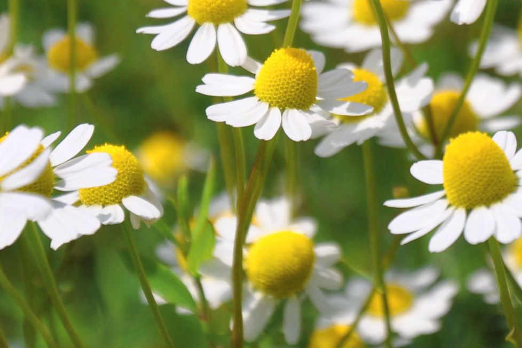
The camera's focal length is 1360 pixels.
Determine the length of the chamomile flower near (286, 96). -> 2.1 cm
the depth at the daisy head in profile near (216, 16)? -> 18.3 cm
